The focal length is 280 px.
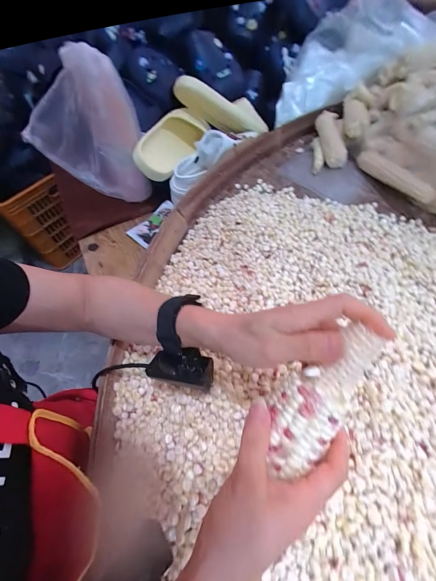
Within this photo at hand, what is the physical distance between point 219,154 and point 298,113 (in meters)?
0.23

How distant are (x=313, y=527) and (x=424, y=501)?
0.337ft

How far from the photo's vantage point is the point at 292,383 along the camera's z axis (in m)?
0.20

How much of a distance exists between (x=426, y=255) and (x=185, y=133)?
50.5 centimetres

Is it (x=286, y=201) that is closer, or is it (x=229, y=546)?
(x=229, y=546)

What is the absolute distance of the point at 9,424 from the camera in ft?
0.66

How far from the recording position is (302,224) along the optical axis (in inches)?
18.62

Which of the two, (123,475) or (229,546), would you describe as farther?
(123,475)

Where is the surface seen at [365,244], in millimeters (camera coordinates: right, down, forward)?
(242, -75, 456)

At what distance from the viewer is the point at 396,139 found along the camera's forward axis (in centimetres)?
49.9

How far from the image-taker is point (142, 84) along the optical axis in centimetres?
60.0

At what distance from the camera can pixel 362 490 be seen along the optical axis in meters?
0.26

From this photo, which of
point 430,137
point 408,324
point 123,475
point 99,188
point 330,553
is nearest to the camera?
point 330,553

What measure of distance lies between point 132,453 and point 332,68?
766mm

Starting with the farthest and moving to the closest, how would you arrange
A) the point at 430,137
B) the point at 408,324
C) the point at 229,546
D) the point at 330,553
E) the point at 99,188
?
the point at 99,188
the point at 430,137
the point at 408,324
the point at 330,553
the point at 229,546

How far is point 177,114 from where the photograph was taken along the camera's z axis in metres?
0.56

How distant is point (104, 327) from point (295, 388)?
0.741 ft

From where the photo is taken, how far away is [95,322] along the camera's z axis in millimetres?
324

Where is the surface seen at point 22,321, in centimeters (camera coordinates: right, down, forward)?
(-18.8, 2.9, 26.7)

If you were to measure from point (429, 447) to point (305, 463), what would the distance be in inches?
6.65

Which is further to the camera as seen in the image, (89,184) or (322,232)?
(89,184)

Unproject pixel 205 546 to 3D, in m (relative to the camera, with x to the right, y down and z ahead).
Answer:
(-0.008, 0.161, 0.175)

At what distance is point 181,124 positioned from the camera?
574 mm
